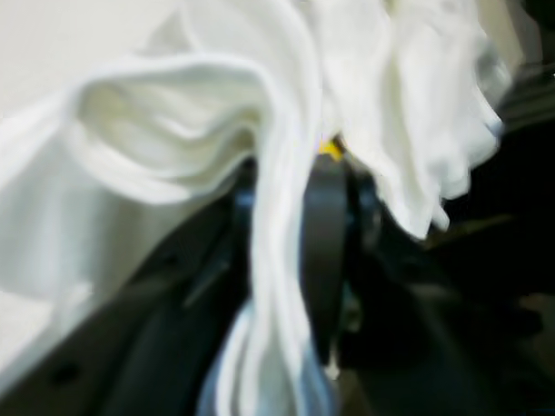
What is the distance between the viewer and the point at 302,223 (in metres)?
0.10

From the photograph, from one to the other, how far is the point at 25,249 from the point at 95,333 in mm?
117

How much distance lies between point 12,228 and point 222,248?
0.364 ft

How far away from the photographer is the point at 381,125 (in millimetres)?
328

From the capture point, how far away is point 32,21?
18.6 centimetres

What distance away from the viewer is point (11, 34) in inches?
7.08

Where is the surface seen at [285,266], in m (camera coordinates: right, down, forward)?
(0.002, 0.011, 0.094)

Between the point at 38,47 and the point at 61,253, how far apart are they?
77mm

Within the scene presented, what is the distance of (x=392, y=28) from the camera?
13.95 inches

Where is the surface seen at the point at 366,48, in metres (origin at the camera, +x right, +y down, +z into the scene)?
(0.060, -0.106, 0.328)

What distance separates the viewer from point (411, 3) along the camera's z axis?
0.36 meters

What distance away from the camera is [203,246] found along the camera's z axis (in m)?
0.09

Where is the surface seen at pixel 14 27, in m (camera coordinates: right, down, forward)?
(-0.093, -0.064, 0.181)

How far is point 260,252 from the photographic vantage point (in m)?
0.09

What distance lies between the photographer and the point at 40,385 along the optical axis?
0.196 ft
